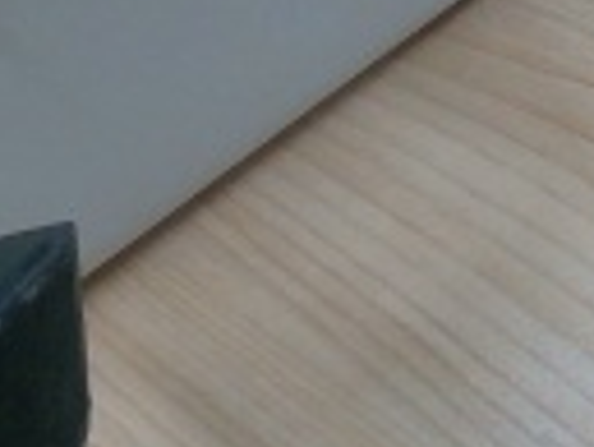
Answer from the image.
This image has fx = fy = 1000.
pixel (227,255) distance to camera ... 17.9 centimeters.
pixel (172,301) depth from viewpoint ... 17.4 centimeters.
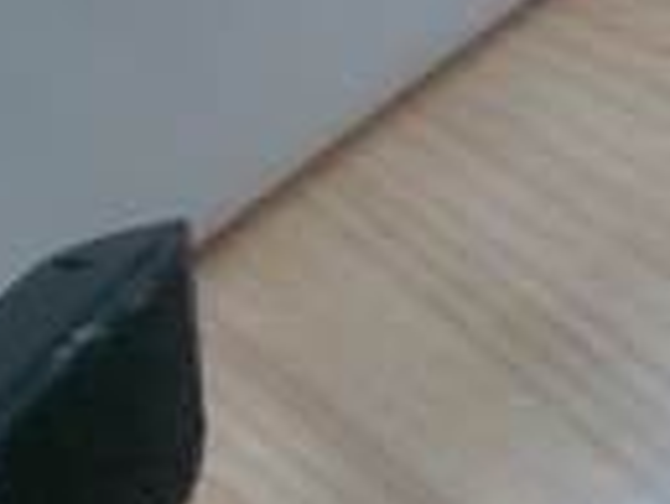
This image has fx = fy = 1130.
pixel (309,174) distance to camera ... 18.6 centimeters.
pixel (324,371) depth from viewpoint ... 15.9 centimeters.
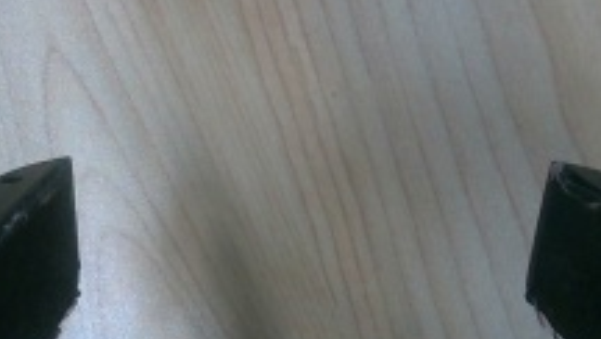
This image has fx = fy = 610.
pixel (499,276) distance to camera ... 14.7 centimeters.
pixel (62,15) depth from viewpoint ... 14.3 centimeters.
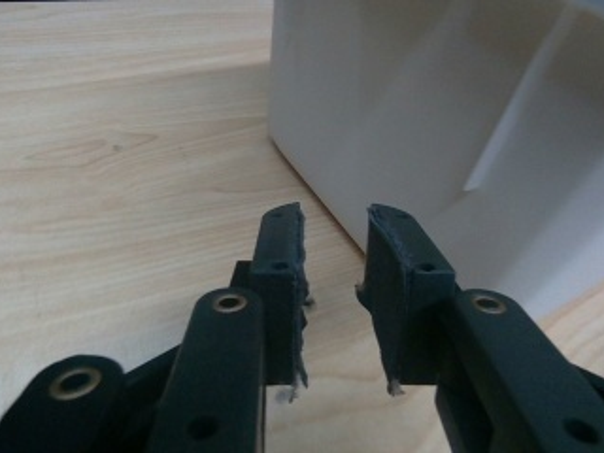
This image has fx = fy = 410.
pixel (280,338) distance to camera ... 8.0 centimeters.
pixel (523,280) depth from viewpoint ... 11.6 centimeters.
